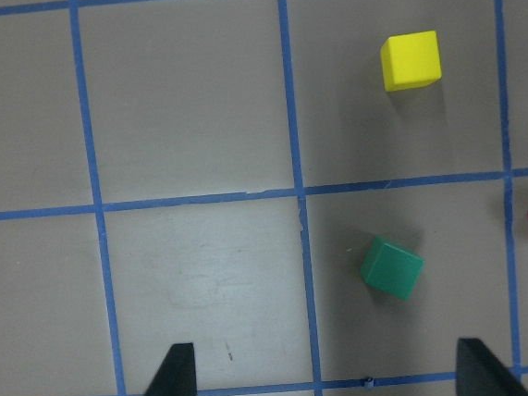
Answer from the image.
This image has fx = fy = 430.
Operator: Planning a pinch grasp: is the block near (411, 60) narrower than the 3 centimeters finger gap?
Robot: No
